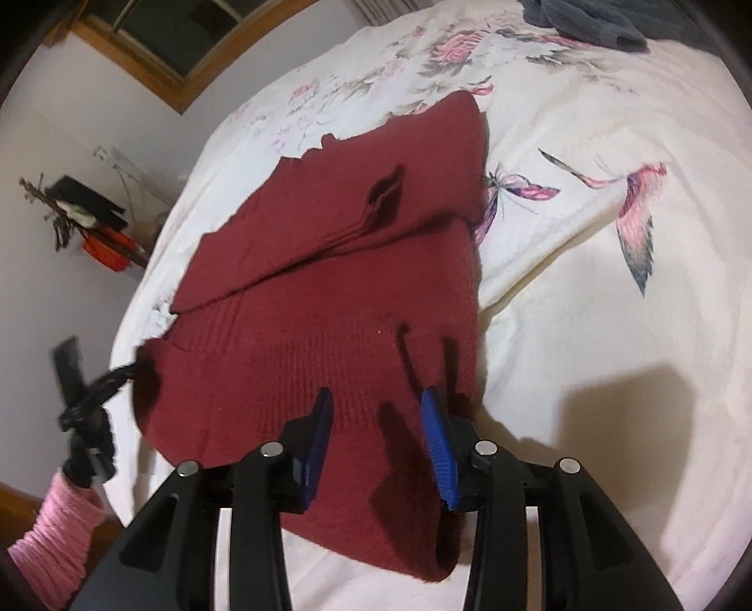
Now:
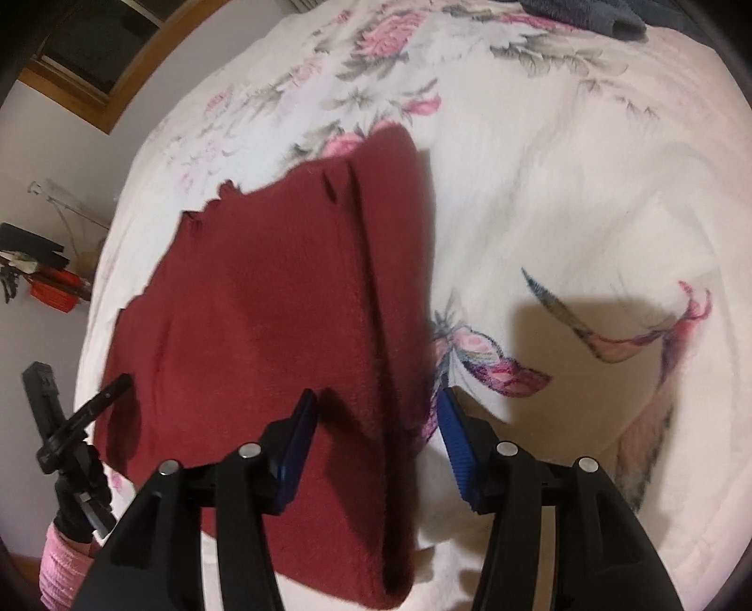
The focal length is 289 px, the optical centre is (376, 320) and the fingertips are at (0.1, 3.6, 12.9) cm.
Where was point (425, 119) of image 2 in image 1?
[483, 97]
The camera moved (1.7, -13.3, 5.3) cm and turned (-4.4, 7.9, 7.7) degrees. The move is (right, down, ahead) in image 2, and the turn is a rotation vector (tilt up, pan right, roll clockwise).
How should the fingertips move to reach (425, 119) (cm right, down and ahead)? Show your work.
In image 1: (483, 97)
Lens distortion: too large to triangulate
Estimated depth ~ 17.3 cm
Right of the camera ~ 3.6 cm
Down from the camera ~ -14.8 cm
Offset = (right, down, depth) - fingertips = (3.6, -14.8, 17.3) - (0.1, 3.6, 12.9) = (3.5, -18.4, 4.4) cm
If I closed now, would that point be between the fingertips? no
